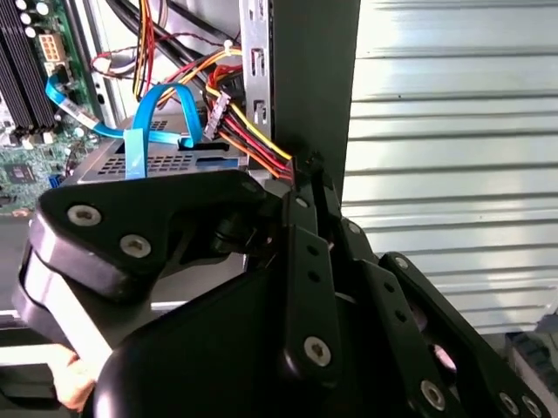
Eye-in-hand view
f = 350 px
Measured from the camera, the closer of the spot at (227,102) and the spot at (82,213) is the spot at (82,213).
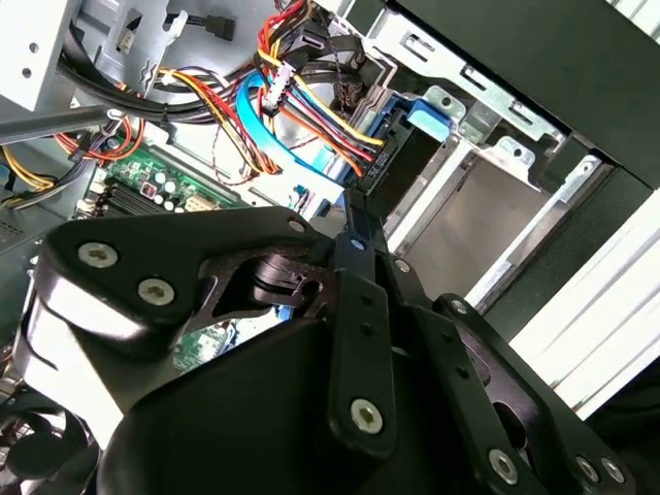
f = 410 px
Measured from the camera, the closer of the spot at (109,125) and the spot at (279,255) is the spot at (279,255).
